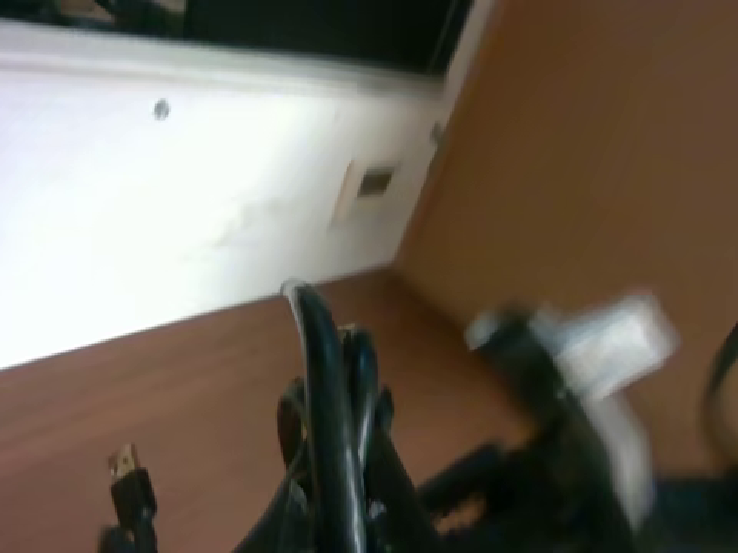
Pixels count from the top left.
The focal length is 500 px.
How much distance separates the camera from the point at (554, 201), in m?
0.863 metres
Quick sanity check: the point at (6, 43) more than 0.6 metres out from the camera?
No
Tell me the distance from the camera to the point at (31, 77). Give it in m.
0.450 metres
How far away from the viewer does the point at (598, 162) sit, in m?
0.802 metres
The point at (637, 243) is how far from the camera, in m?
0.791 metres
Tell me the distance from the viewpoint to the point at (183, 490). Give it in m.
0.545 metres
